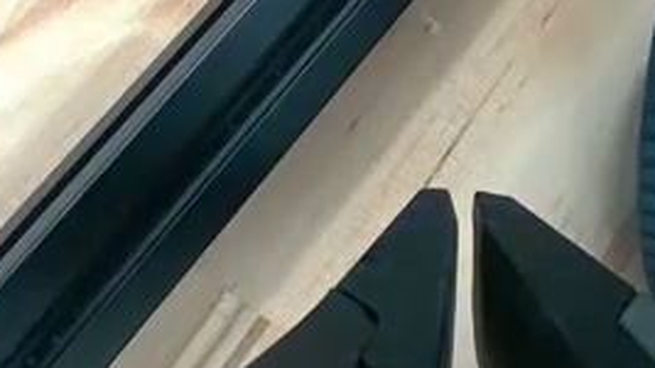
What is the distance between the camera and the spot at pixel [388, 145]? 156 millimetres
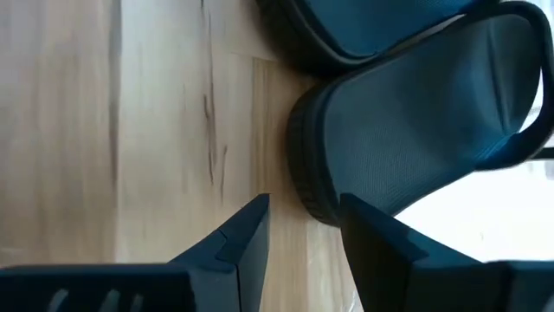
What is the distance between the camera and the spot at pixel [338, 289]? 156 millimetres
